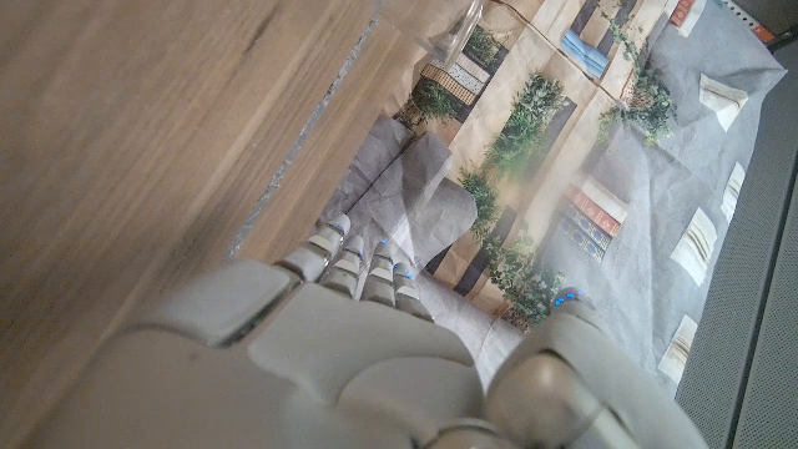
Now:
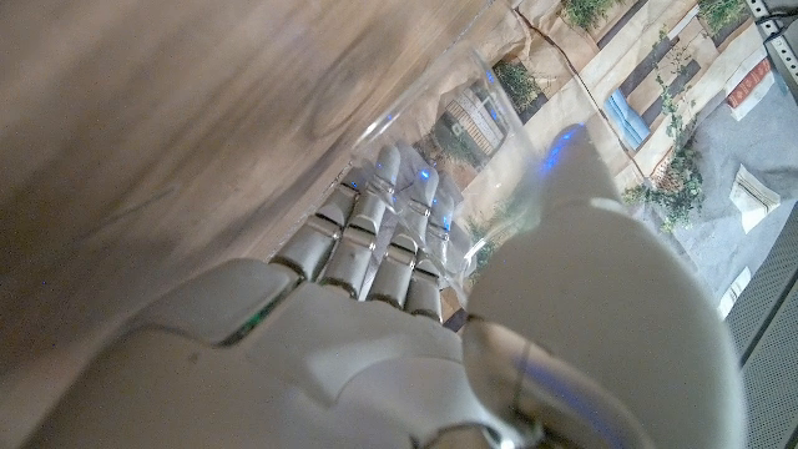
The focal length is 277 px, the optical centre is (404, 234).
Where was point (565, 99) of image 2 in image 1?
[524, 46]
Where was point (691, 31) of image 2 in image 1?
out of view
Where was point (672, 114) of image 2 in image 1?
[624, 41]
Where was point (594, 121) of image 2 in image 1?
[555, 60]
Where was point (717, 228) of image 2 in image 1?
[697, 131]
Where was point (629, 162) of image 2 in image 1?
[597, 89]
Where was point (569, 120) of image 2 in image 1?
[532, 64]
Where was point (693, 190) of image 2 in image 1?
[664, 102]
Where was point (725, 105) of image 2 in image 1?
[670, 26]
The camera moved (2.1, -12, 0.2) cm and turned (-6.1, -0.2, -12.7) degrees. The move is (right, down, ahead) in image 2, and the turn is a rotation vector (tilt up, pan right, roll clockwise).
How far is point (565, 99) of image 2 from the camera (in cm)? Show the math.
Same point in image 1: (524, 46)
Lens distortion: small, but non-square pixels can throw off triangulation
Depth by eye ≈ 55.9 cm
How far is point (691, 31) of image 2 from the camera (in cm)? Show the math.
Same point in image 1: out of view, so can't triangulate
Depth by eye ≈ 62.5 cm
